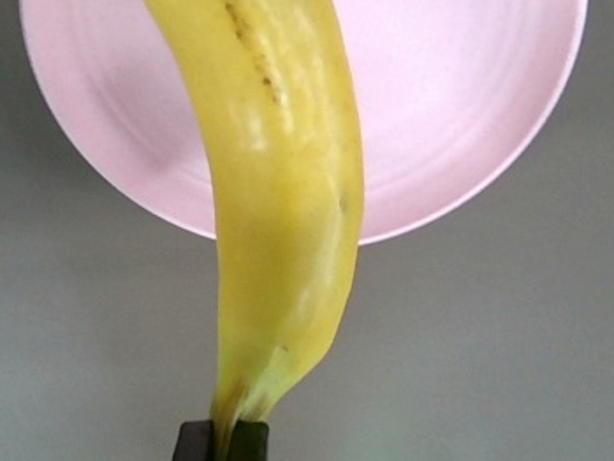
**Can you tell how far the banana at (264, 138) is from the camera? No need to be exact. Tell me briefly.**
Close to 5 inches.

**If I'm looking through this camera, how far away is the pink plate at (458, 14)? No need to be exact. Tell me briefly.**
Around 10 inches.

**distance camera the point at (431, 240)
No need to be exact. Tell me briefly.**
Around 13 inches.

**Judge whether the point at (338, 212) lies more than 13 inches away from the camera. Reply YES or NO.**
NO.

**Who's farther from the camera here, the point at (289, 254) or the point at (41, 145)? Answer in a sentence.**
The point at (41, 145) sits farther back.

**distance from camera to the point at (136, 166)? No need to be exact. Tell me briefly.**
Roughly 11 inches from the viewpoint.

